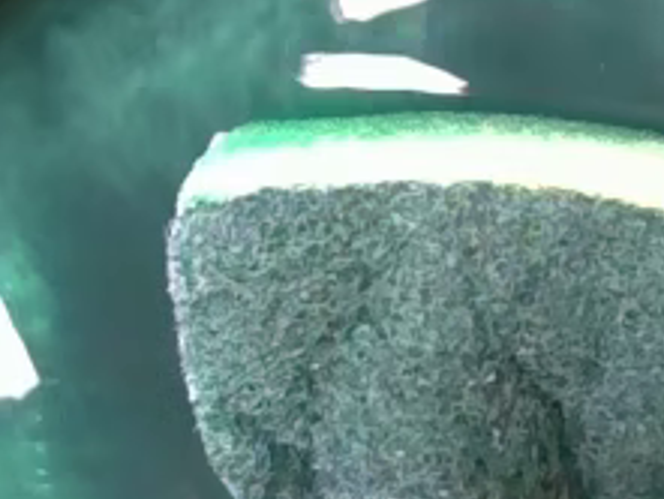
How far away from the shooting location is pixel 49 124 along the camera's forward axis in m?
0.116

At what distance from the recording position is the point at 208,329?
86mm

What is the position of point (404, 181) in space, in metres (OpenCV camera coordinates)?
(0.006, -0.006, 0.081)

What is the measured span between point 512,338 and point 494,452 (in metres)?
0.010

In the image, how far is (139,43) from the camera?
0.113 metres

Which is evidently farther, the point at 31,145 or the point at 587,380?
the point at 31,145

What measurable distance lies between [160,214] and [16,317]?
0.071ft

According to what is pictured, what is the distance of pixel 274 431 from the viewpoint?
0.288 feet

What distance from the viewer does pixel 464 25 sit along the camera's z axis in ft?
0.350

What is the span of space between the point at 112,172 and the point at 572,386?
5.9cm

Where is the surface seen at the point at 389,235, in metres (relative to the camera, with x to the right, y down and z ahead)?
(0.005, -0.001, 0.082)

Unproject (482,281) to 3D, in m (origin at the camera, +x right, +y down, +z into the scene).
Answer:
(0.013, 0.003, 0.082)

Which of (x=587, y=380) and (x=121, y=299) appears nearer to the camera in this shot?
(x=587, y=380)

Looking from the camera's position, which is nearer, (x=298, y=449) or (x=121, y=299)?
(x=298, y=449)

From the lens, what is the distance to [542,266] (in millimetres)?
82

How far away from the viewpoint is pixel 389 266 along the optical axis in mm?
82

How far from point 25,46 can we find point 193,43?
0.063ft

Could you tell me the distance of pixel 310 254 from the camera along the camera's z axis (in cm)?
8.3

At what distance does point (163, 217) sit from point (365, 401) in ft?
0.134

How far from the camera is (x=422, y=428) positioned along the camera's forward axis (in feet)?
0.276
